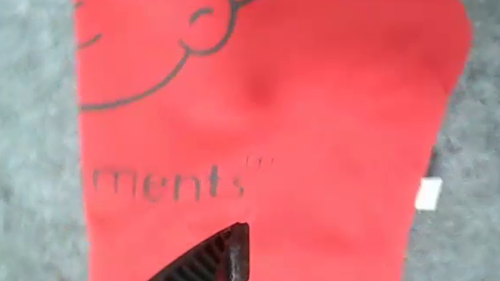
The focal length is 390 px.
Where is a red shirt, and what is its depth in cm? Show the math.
Location: (278, 103)
Edge pixels: (82, 151), (423, 175)
Apparent span = sqrt((423 - 82)^2 + (175 - 151)^2) = 342 px
Physical span ≈ 16.2 cm
Distance = focal length * physical span / apparent span = 390 * 16.2 / 342 = 18.5 cm
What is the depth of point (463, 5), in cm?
15.5
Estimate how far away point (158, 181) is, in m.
0.192
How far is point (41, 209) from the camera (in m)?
0.204
